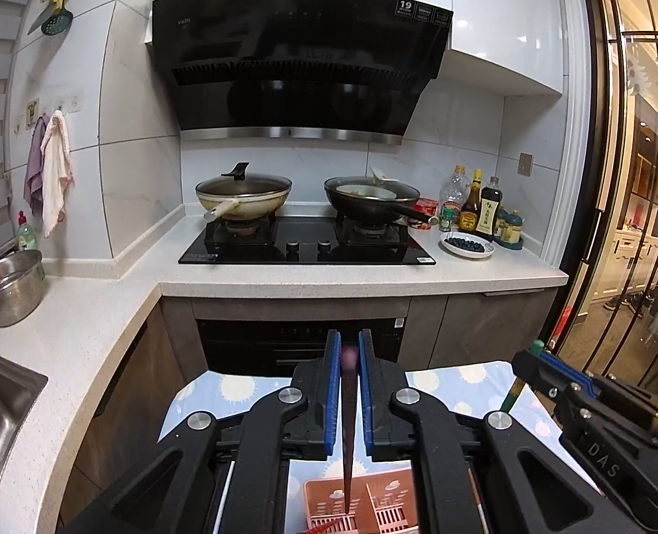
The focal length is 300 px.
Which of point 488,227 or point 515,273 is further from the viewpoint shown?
point 488,227

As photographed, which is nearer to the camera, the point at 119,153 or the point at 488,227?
the point at 119,153

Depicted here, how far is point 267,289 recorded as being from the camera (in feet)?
2.359

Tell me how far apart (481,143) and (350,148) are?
0.637 m

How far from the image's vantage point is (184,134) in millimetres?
1005

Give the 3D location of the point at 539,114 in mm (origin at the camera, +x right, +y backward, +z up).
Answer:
(859, -880, 632)

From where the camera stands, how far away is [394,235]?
3.305ft

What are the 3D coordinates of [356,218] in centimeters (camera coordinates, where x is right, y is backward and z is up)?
(8.6, -94.3, 15.6)

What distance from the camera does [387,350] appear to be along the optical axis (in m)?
0.875

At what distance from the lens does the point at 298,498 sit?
0.305 m

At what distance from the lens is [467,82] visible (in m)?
1.019

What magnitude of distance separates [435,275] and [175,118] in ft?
3.630

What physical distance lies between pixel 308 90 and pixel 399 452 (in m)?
1.083

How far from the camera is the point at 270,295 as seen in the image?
72.7 centimetres

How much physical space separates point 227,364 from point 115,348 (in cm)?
41.9

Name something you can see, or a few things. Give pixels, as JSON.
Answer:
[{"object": "dark red chopstick", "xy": [348, 454]}, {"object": "pink utensil holder", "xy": [365, 516]}]

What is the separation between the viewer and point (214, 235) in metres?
0.921

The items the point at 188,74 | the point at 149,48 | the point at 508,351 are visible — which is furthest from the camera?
the point at 508,351
